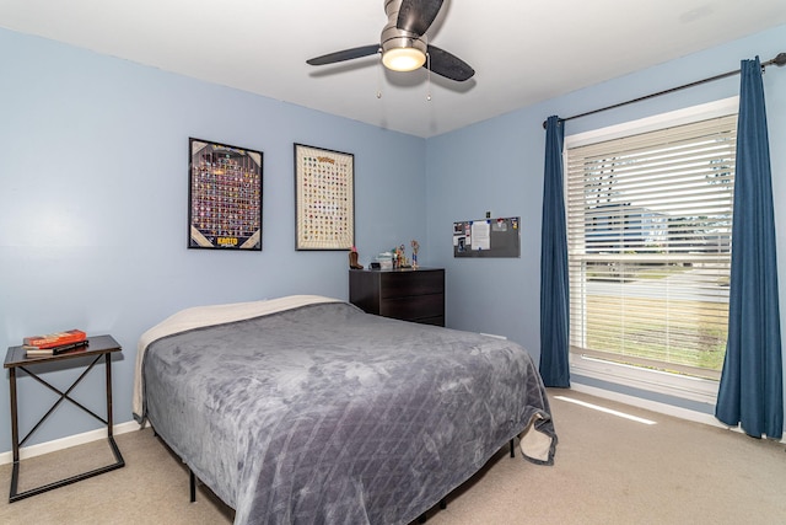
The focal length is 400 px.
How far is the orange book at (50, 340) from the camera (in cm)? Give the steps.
Opposite edges: (22, 345), (86, 334)
Physical size ~ 36.1 cm
Size in pixels = sqrt((86 - 22)**2 + (345 - 334)**2) = 65 px
Depth = focal length * physical size / size in pixels = 400 * 36.1 / 65 = 222.2 cm
